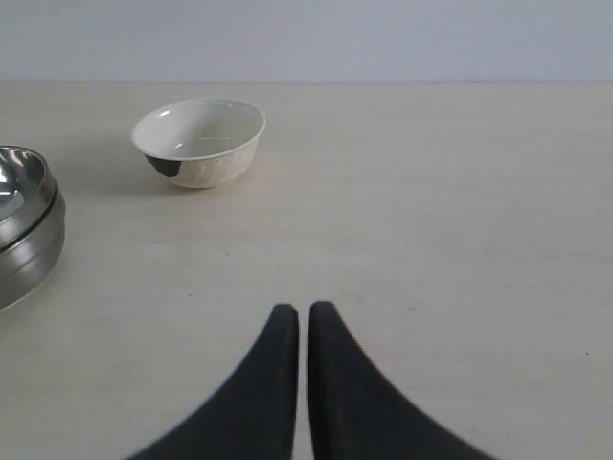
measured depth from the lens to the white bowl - 50 cm
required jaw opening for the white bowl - 11 cm
